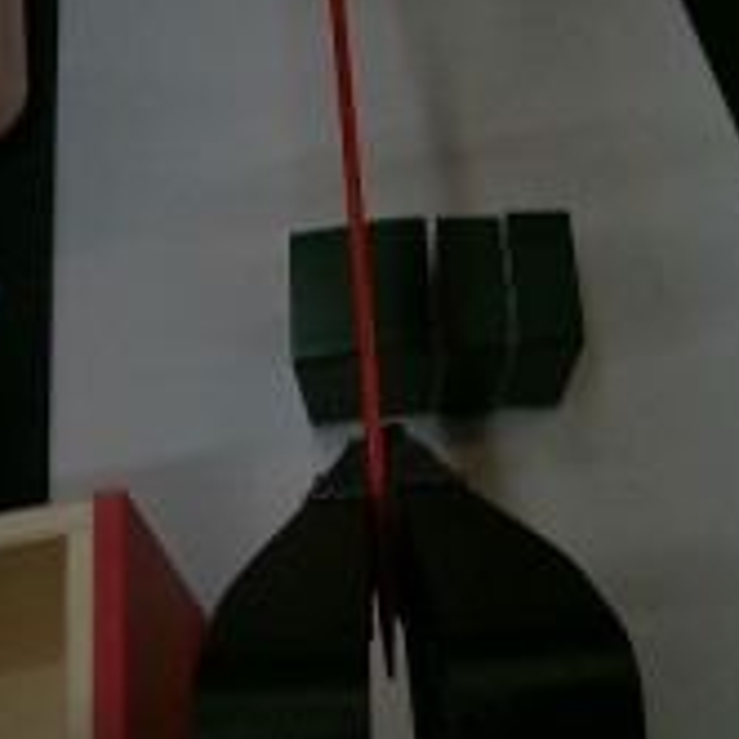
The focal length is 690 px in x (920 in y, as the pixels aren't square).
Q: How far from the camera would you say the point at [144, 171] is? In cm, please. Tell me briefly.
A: 27.1 cm.
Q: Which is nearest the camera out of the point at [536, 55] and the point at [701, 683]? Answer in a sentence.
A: The nearer one is the point at [701, 683].
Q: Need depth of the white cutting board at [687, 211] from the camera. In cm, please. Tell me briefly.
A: Roughly 24.9 cm.
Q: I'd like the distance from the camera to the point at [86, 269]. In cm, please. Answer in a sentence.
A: It's 25.4 cm away.
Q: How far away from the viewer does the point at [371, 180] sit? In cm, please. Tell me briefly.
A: Somewhere near 25.8 cm.
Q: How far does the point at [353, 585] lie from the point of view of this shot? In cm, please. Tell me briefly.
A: Maybe 8.9 cm.
